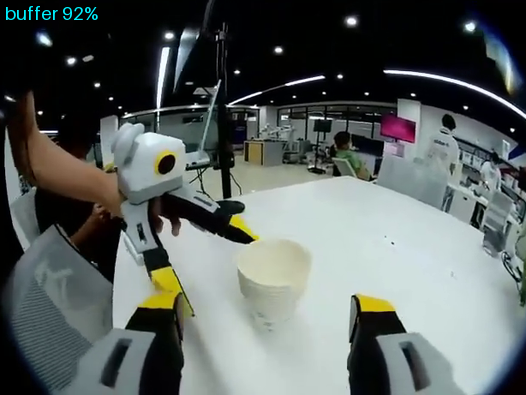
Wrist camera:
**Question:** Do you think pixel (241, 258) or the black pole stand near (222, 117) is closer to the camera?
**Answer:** Pixel (241, 258)

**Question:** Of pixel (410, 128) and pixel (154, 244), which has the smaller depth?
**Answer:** Pixel (154, 244)

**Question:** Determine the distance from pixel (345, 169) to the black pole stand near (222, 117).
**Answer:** About 1.70 metres

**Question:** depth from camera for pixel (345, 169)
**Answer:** About 1.91 metres

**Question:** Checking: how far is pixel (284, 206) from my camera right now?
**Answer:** About 0.59 metres

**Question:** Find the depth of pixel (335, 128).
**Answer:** About 4.78 metres

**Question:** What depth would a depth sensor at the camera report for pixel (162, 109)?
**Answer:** About 4.80 metres

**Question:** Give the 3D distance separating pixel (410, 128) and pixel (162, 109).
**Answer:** About 6.55 metres

